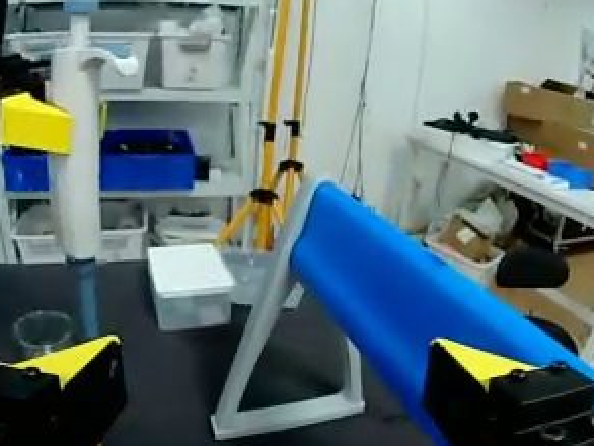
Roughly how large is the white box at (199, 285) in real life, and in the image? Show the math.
Real size ≈ 10.6 cm
Edge pixels: (152, 290), (233, 283)
Size in pixels = √((233 − 152)² + (290 − 283)²) = 81 px
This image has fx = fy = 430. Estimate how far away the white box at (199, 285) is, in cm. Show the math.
Depth = focal length × real size / size in pixels = 430 × 10.6 / 81 = 56.3 cm
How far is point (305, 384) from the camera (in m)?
0.470
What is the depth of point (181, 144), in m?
2.061
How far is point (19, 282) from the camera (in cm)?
59.6
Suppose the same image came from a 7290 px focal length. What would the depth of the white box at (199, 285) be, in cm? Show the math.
Depth = focal length × real size / size in pixels = 7290 × 10.6 / 81 = 954.0 cm
